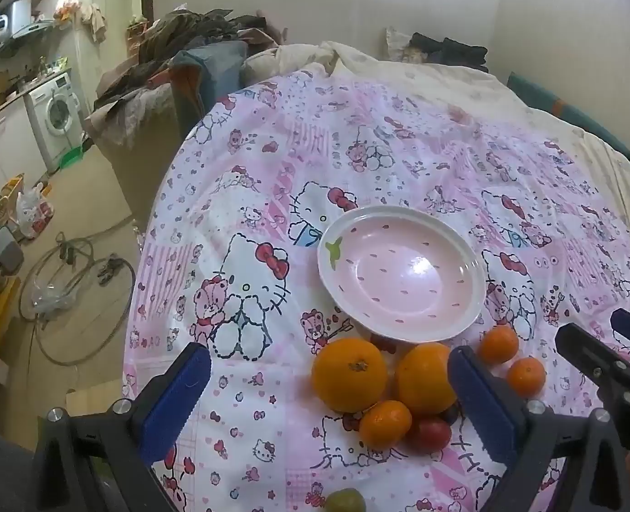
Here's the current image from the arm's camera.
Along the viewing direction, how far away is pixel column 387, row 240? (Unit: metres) approx. 0.357 m
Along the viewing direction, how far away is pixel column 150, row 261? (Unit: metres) approx. 0.317 m
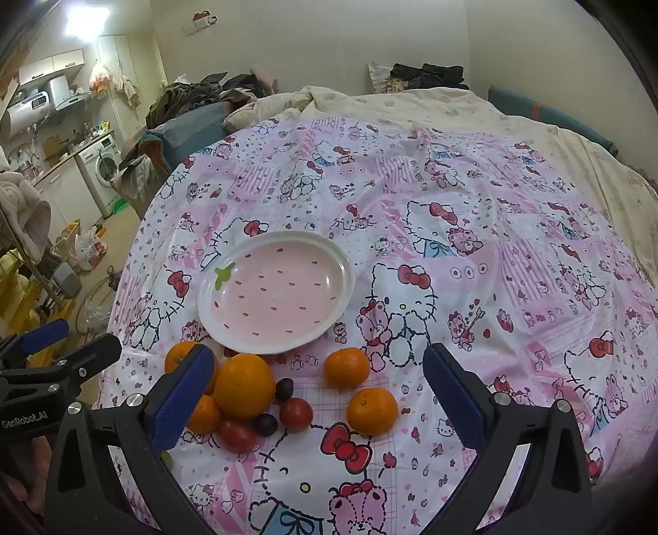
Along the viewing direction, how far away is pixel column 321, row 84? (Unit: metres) approx. 1.238 m
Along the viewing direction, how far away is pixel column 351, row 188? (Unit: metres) approx. 0.485 m
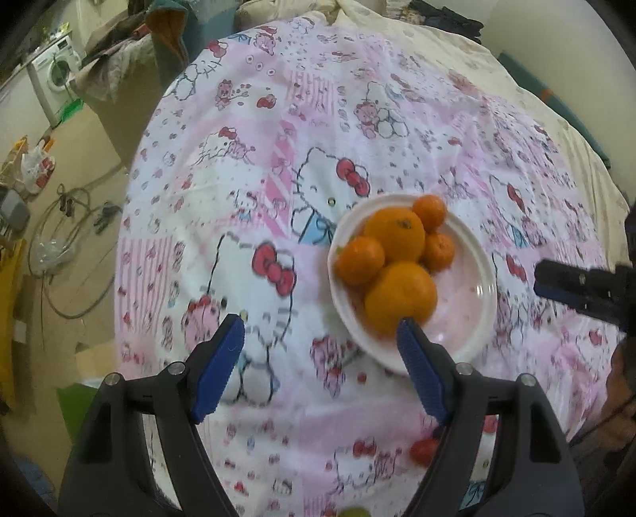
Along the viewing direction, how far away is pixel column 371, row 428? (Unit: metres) approx. 0.174 m
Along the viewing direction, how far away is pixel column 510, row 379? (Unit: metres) approx. 0.204 m
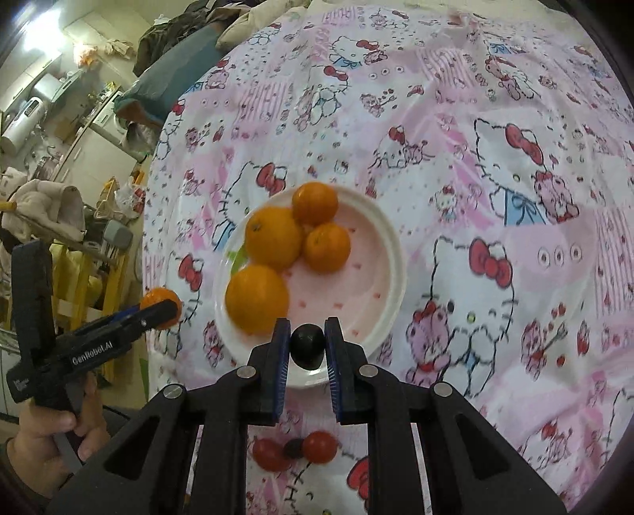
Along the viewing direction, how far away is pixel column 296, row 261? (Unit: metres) approx. 0.254 m
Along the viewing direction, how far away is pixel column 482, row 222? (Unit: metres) approx. 0.173 m
